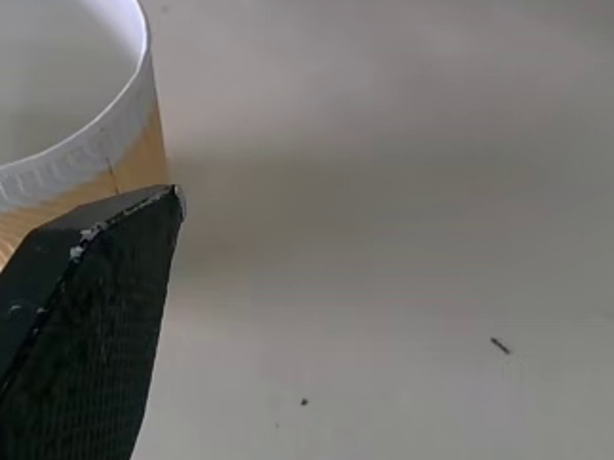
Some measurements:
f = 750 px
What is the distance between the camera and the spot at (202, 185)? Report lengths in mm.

250

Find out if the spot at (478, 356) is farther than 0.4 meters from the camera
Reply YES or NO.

NO

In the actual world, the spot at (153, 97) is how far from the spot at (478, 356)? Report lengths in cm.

11.8

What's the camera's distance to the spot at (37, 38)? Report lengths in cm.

20.3

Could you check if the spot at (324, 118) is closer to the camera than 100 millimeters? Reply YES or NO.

NO

